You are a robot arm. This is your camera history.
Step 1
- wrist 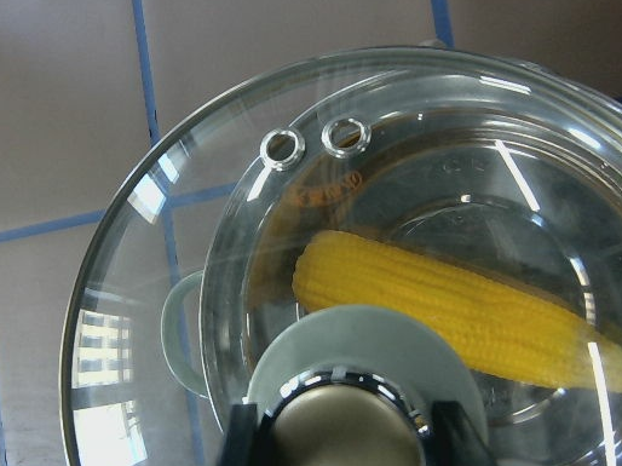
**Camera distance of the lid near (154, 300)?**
Somewhere near 24.3cm.

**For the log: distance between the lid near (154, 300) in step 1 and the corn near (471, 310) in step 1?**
13.5cm

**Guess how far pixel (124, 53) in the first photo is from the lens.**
47.8cm or so.

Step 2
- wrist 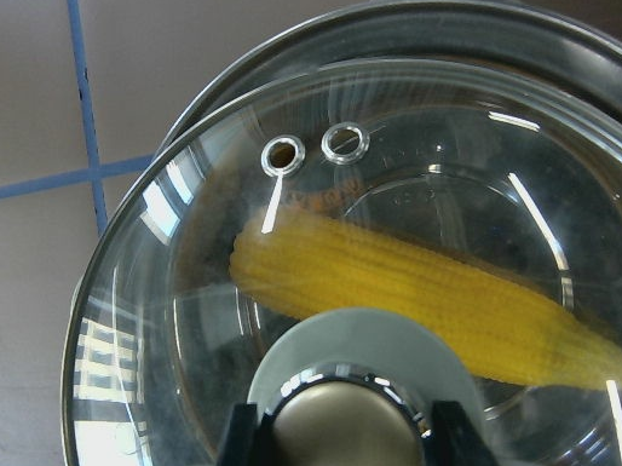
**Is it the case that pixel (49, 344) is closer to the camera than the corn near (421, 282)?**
no

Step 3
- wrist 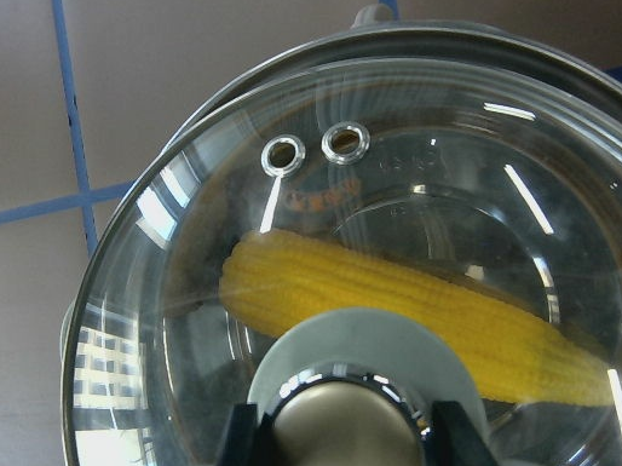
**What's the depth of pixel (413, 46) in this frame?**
The depth is 19.7cm.

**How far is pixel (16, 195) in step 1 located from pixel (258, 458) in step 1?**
My estimate is 49.5cm.

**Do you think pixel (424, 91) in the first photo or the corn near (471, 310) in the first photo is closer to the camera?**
Pixel (424, 91) in the first photo, it seems.

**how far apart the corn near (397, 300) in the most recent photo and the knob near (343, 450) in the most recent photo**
Straight line: 11.0cm.

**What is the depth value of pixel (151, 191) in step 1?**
21.9cm.

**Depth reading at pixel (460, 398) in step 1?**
Roughly 15.3cm from the viewpoint.

